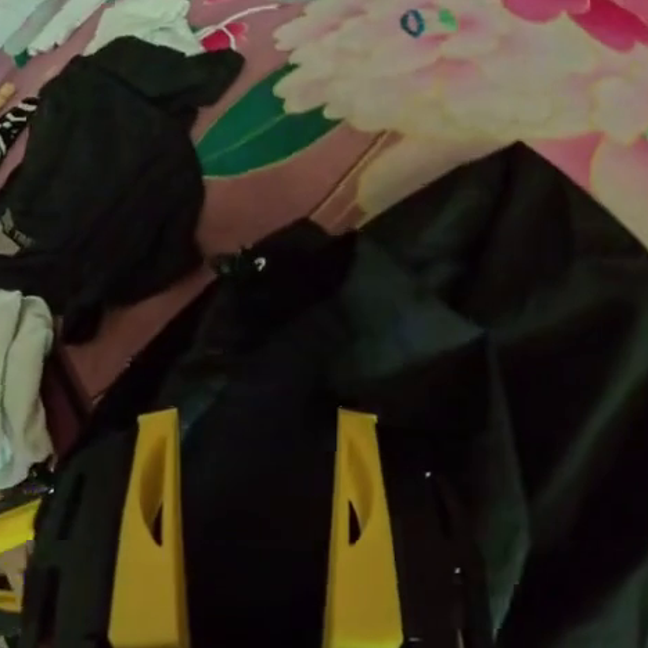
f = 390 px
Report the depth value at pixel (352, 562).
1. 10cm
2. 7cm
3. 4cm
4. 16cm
2

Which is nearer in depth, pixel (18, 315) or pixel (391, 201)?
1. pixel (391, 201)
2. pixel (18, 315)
1

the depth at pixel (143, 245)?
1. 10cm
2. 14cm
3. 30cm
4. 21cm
3

